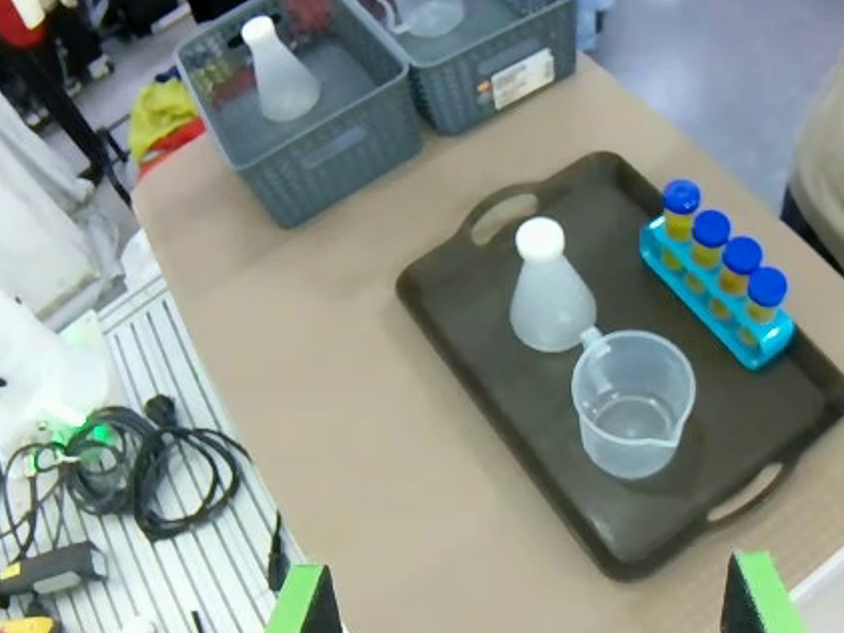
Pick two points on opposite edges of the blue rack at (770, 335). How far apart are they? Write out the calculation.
True size ~ 17.4 cm
Edge pixels: (650, 224), (779, 353)
Apparent size = sqrt((779 - 650)**2 + (353 - 224)**2) = 182 px
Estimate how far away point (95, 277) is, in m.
1.96
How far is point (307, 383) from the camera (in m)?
0.73
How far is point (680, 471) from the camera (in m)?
0.64
